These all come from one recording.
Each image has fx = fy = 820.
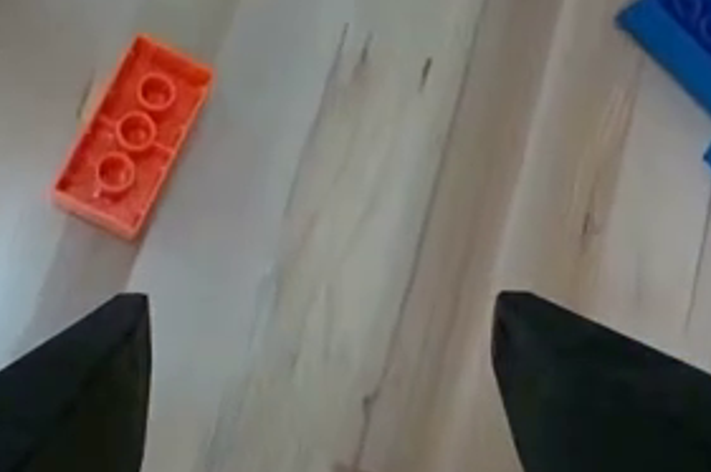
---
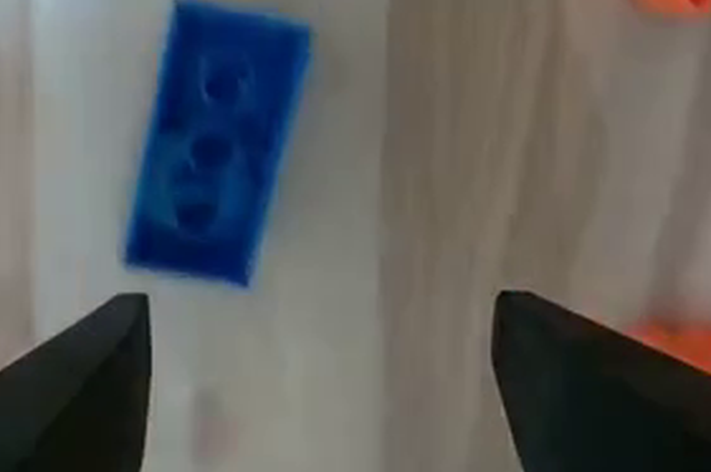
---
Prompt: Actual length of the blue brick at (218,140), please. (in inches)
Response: Around 2.5in.

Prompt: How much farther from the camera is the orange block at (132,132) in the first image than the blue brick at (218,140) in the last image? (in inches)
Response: 3.7in.

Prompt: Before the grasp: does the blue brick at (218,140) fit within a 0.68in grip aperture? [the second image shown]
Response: No.

